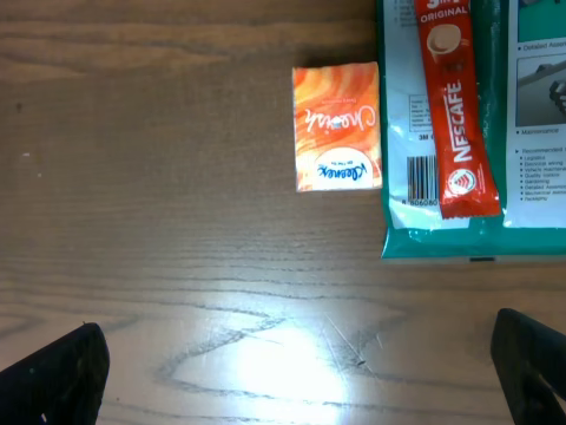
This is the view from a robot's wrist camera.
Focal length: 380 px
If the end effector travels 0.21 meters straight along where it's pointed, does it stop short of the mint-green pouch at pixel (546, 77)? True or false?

false

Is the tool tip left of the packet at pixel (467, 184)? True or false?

true

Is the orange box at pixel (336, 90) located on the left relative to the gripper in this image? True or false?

false

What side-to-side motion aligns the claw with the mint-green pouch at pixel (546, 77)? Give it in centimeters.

right by 14.4 centimeters

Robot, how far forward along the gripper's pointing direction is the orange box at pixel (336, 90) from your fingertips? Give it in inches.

6.3 inches

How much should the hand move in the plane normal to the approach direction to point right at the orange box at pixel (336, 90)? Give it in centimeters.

right by 2.6 centimeters, then up by 4.3 centimeters

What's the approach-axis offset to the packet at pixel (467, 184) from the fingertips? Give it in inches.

5.5 inches

